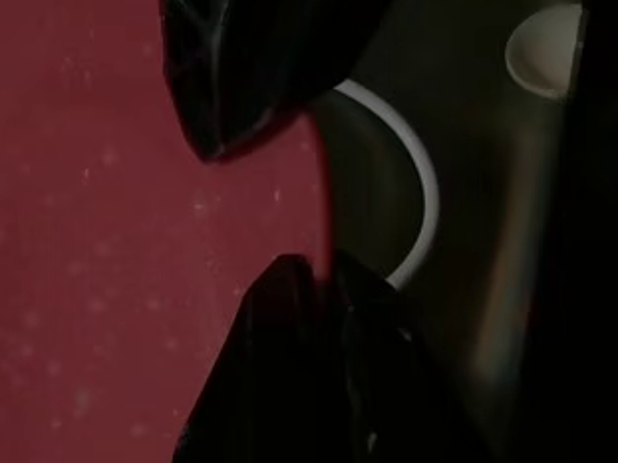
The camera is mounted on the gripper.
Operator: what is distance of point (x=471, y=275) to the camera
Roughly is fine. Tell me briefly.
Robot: Point (x=471, y=275) sits 56 centimeters from the camera.
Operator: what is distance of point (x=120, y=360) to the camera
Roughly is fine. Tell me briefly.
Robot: Point (x=120, y=360) sits 17 centimeters from the camera.
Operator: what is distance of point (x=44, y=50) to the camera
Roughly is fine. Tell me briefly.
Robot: Point (x=44, y=50) sits 17 centimeters from the camera.
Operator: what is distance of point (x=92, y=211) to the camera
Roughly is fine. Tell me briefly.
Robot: Point (x=92, y=211) sits 17 centimeters from the camera.
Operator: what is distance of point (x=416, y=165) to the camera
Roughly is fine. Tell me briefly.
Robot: Point (x=416, y=165) sits 55 centimeters from the camera.
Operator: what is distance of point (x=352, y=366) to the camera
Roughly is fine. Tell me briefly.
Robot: Point (x=352, y=366) sits 8 centimeters from the camera.
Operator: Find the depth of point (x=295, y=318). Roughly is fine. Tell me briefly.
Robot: The camera is separated from point (x=295, y=318) by 9 centimeters.
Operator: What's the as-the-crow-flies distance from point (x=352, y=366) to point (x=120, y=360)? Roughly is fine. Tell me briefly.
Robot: The distance of point (x=352, y=366) from point (x=120, y=360) is about 10 centimeters.
